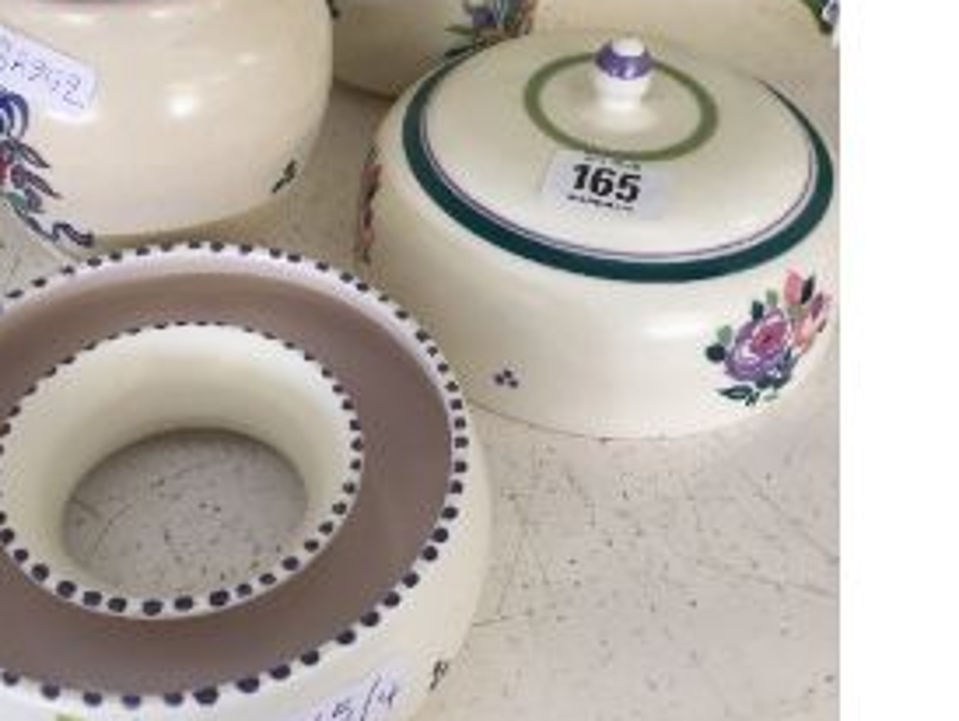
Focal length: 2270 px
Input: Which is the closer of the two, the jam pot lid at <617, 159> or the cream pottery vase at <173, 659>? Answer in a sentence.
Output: That's the cream pottery vase.
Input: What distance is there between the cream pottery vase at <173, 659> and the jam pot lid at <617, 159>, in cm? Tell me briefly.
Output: Somewhere around 23.9 cm.
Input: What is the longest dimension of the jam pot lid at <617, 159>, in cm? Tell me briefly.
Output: Looks like 15.1 cm.
